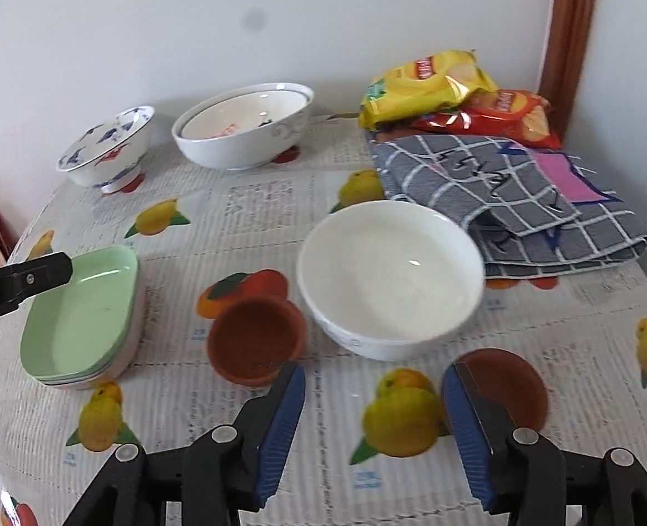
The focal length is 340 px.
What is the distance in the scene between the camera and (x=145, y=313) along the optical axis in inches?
11.35

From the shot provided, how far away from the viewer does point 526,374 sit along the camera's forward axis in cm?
18.1

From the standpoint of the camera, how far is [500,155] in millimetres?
322

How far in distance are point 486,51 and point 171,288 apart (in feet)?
1.95

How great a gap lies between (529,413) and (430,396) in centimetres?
6.9

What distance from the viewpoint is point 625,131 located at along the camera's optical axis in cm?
34.3

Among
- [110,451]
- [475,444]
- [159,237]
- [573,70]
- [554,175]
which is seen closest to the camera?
[475,444]

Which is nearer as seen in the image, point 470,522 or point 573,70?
point 470,522

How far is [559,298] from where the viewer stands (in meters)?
0.25

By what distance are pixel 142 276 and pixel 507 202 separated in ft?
1.16

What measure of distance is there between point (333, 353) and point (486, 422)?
0.577 feet

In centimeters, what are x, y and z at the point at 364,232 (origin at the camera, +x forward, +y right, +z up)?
(26.1, 3.1, 2.3)

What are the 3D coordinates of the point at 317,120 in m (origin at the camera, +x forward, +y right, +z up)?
(0.516, -0.016, 0.228)

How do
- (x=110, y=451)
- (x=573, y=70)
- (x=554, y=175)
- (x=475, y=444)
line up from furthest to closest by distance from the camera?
(x=573, y=70)
(x=554, y=175)
(x=110, y=451)
(x=475, y=444)

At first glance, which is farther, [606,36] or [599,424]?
[606,36]

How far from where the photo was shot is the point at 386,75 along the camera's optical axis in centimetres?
43.1

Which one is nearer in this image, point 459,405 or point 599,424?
point 459,405

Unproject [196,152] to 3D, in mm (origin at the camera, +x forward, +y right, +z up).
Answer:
(381, -158, 134)

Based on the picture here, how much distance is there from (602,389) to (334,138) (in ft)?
1.45

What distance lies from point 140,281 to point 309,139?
1.013ft

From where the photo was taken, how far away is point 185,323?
277mm

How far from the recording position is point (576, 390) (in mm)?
189

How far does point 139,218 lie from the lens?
0.38m
